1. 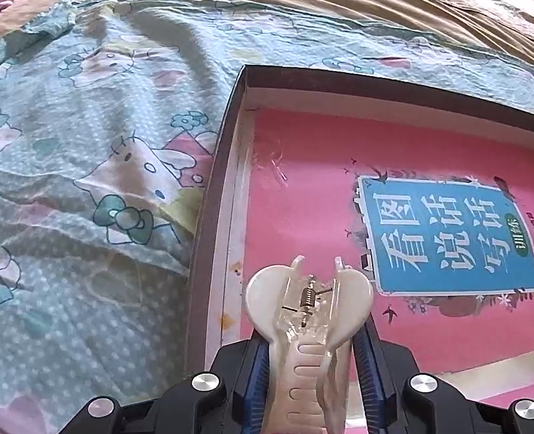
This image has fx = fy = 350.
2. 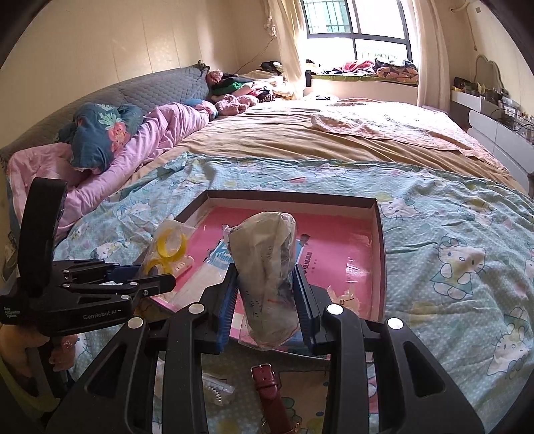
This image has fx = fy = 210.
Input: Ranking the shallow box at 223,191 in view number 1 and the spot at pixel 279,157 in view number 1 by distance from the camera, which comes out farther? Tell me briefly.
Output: The spot at pixel 279,157 in view number 1 is farther.
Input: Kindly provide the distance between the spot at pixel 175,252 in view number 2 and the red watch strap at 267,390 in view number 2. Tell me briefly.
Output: My estimate is 15.5 centimeters.
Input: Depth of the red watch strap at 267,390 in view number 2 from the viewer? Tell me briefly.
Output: Its depth is about 10.4 centimeters.
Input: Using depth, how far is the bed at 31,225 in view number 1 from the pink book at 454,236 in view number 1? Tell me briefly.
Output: About 25.9 centimeters.
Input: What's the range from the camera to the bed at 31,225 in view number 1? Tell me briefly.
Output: 18.1 centimeters from the camera.
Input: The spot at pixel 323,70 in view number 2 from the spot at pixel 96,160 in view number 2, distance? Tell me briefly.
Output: It's about 284.6 centimeters.
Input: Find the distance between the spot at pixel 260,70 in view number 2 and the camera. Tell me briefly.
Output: Close to 205.4 centimeters.
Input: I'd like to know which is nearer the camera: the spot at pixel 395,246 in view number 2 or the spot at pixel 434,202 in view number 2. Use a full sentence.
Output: The spot at pixel 395,246 in view number 2 is closer to the camera.
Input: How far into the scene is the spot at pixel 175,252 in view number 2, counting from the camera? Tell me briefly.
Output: 19.4 centimeters, roughly.
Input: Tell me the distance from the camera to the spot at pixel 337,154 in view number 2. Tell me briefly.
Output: Somewhere near 50.1 centimeters.
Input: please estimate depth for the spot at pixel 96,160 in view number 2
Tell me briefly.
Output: 47.6 centimeters.
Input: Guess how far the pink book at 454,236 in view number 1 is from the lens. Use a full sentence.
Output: The pink book at 454,236 in view number 1 sits about 18.6 centimeters away.
